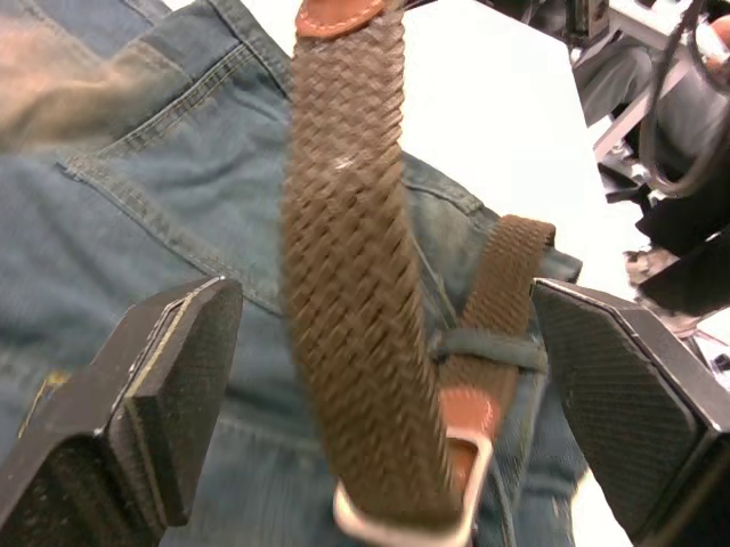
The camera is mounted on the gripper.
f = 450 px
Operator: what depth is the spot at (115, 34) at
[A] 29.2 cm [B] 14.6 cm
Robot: A
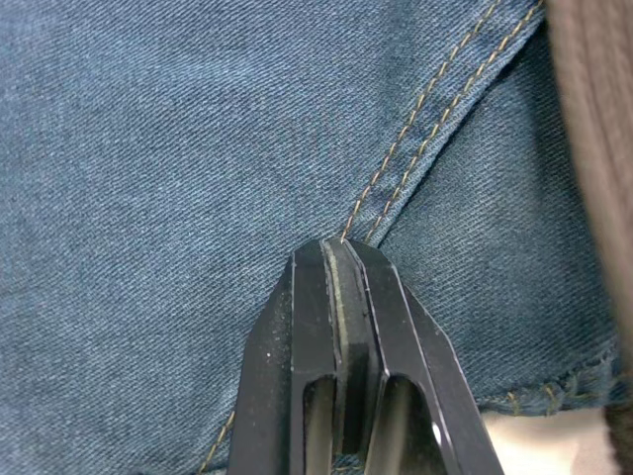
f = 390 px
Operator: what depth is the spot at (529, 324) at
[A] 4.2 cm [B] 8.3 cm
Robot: B
